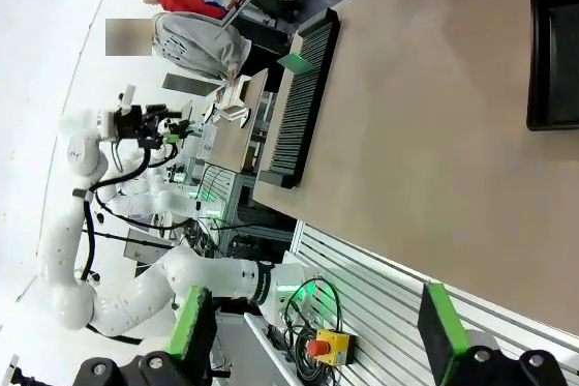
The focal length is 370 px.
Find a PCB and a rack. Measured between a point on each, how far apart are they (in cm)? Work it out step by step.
PCB: pixel (296, 65), depth ≈ 98.0 cm
Rack: pixel (302, 120), depth ≈ 92.3 cm
Gap across the image ≈ 16.5 cm
Depth gap = 98.0 - 92.3 = 5.7 cm
Straight-line distance = sqrt(gap across the image^2 + depth gap^2) = sqrt(16.5^2 + 5.7^2) = 17.5 cm
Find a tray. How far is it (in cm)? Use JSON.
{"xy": [537, 54], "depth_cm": 35.6}
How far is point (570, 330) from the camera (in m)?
0.283
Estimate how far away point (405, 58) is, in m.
0.634
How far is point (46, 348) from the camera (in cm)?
281.5
